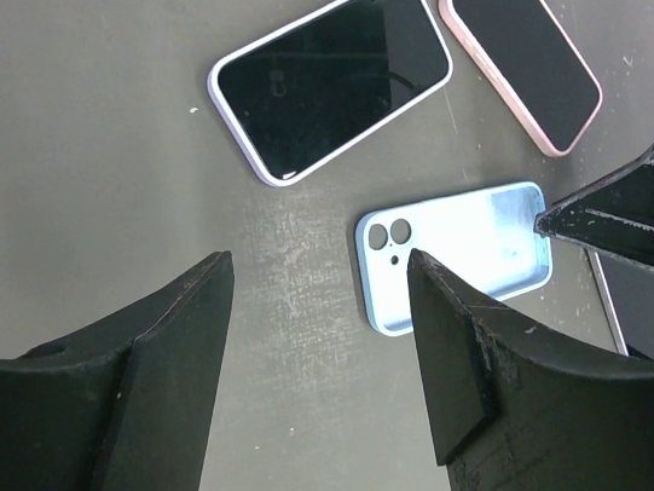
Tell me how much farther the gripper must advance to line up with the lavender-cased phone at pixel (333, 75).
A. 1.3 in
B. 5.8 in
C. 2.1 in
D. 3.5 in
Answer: B. 5.8 in
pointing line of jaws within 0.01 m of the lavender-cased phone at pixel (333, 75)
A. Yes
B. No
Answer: B. No
